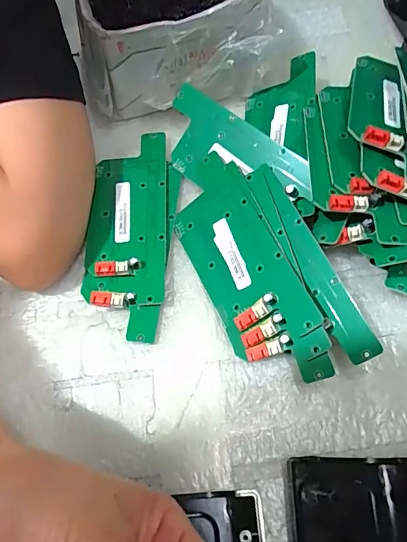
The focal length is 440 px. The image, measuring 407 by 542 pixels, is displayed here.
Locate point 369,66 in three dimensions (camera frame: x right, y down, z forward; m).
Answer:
(0.114, -0.141, 0.310)

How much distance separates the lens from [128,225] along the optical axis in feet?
1.006

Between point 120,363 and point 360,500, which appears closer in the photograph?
point 360,500

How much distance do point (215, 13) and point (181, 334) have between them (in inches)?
8.38

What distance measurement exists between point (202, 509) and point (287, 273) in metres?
0.140

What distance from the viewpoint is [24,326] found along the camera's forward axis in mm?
281

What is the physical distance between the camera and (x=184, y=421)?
0.851ft

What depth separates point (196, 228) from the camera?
0.990 ft

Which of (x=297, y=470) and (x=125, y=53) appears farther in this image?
(x=125, y=53)

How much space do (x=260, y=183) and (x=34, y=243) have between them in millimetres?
150

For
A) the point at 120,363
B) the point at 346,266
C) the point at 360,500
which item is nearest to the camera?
the point at 360,500

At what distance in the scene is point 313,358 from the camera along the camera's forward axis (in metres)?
0.251

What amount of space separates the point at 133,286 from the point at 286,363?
0.353 feet

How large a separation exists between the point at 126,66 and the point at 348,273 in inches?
8.25

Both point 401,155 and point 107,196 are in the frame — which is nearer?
point 401,155

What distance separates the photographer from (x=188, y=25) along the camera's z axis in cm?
29.3

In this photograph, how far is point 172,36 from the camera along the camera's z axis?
293 mm

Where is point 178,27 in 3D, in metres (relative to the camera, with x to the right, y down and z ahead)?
(-0.016, -0.159, 0.289)

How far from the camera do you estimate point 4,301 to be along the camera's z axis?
29.1 cm

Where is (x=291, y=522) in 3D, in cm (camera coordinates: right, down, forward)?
(4.8, 13.6, 23.9)

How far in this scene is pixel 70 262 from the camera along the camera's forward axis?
296 millimetres

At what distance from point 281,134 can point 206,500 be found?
248 mm

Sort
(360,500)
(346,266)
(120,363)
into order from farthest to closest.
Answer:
(346,266) → (120,363) → (360,500)
